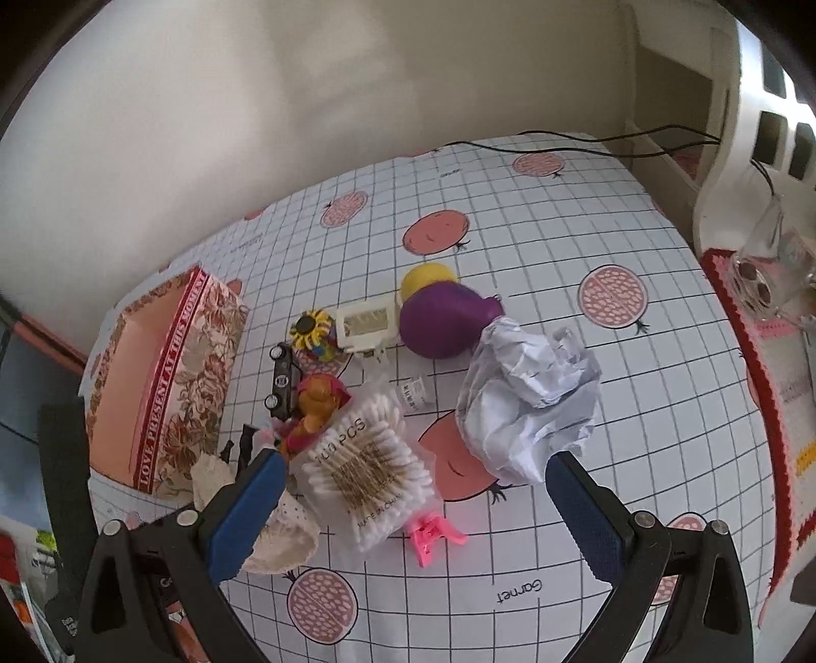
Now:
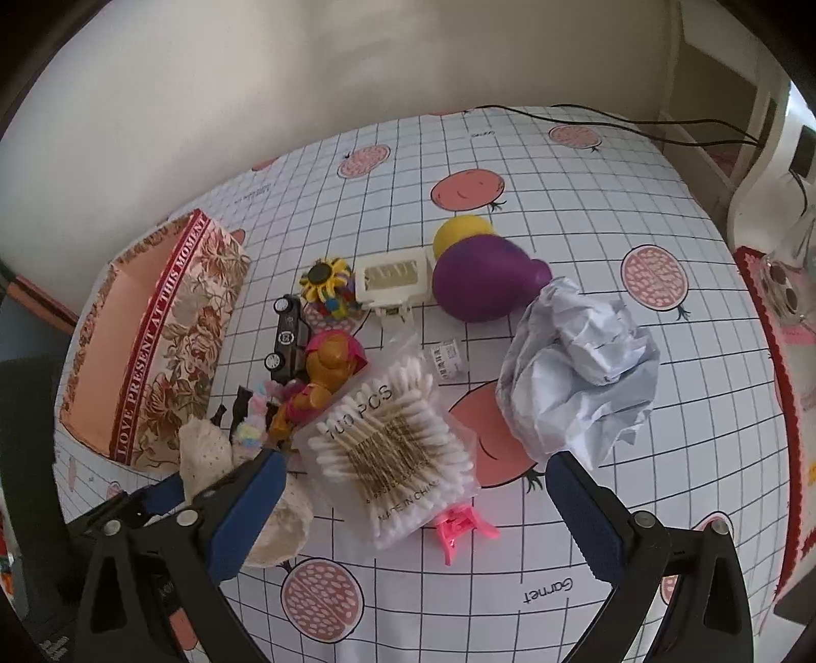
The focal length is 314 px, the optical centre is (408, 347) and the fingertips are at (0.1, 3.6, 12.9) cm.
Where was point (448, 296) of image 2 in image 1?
[413, 338]
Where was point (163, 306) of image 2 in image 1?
[174, 355]
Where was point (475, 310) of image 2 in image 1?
[437, 349]
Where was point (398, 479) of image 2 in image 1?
[372, 493]
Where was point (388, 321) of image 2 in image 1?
[367, 362]
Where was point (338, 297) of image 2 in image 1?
[324, 343]
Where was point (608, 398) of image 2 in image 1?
[551, 417]
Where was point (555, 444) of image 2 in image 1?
[501, 461]
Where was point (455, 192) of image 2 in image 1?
[424, 235]
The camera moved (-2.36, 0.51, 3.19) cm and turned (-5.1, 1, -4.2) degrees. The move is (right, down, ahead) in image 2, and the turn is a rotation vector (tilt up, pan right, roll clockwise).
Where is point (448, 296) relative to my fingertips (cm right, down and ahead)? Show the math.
Match in image 1: (413, 338)
Lens distortion: small
Without the rotation = (413, 338) rotated by (5.1, -1, 4.2) degrees = (409, 310)
Parallax in x = 409 - 448 = -39 px
Pixels from centre = 409 - 408 = 1 px
Depth = (focal length · move right - pixels from centre · move ahead) / parallax = (314 · (-2.36) - 1 · 3.19) / (-39) = (-741.04 - 3.19) / (-39) = -744.23 / (-39) = 19.1 cm
Right of the camera = (x - centre x) · depth / focal length = (448 - 408) · 19.1 / 314 = 2.4 cm
Down from the camera = (y - centre y) · depth / focal length = (296 - 347) · 19.1 / 314 = -3.1 cm
From the fingertips = (right, down, depth) - fingertips = (2.4, -3.1, 19.1) - (0.1, 3.6, 12.9) = (2.3, -6.7, 6.2) cm
Between the fingers? no
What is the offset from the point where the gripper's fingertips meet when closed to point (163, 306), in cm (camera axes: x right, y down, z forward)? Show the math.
Match in image 1: (174, 355)
Lens distortion: too large to triangulate
Depth ≈ 19.5 cm
Right of the camera ≈ -19.8 cm
Down from the camera ≈ -3.4 cm
From the fingertips = (right, down, depth) - fingertips = (-19.8, -3.4, 19.5) - (0.1, 3.6, 12.9) = (-19.9, -7.0, 6.6) cm
Between the fingers? no
